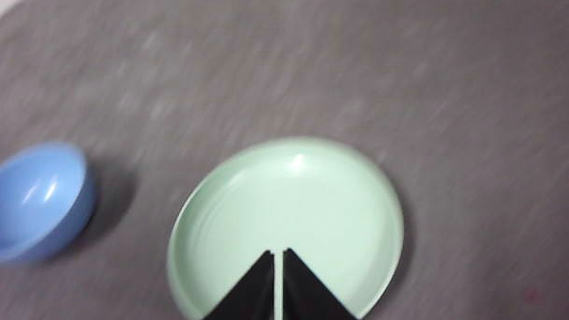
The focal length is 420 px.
**Question:** Which way should the blue bowl at [32, 205] be pushed to move it toward the middle of the photo, right or left?
**Answer:** right

**Question:** Would the right arm have the shorter reach to the blue bowl at [32, 205], if arms stood at the photo's left and right edges?
**Answer:** no

